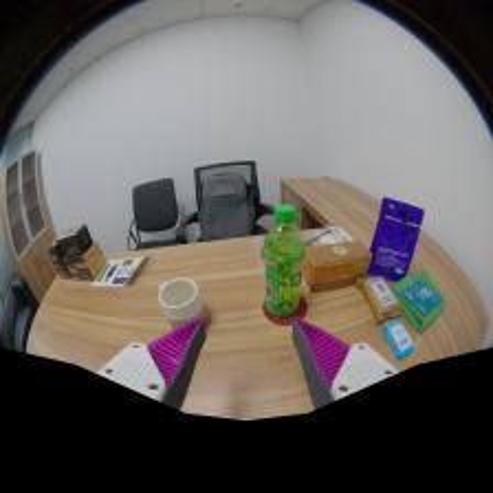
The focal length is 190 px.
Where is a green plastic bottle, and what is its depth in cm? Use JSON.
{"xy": [285, 249], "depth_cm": 26.2}
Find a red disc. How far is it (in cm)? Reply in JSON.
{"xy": [304, 304], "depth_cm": 35.4}
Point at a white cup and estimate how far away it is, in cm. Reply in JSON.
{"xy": [183, 309], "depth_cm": 28.4}
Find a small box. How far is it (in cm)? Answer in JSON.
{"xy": [340, 265], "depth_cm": 35.1}
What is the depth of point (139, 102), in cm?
109.2
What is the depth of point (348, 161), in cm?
111.1
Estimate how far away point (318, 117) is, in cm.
136.1
